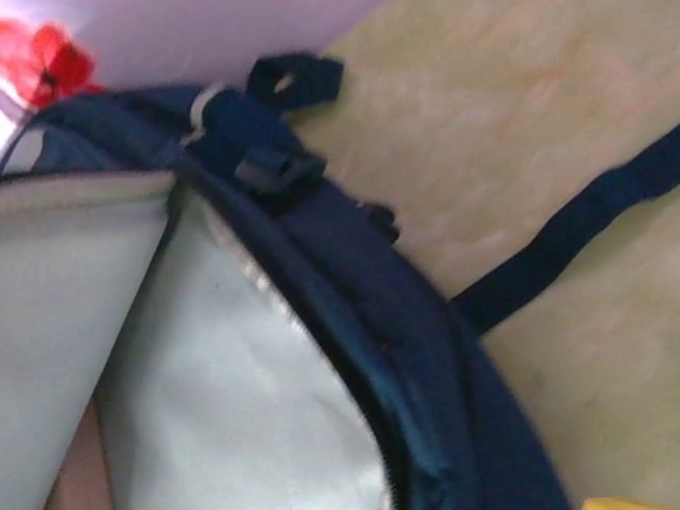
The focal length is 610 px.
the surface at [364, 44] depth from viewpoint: 43.8 cm
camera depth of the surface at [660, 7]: 32.4 cm
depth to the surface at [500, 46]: 37.1 cm
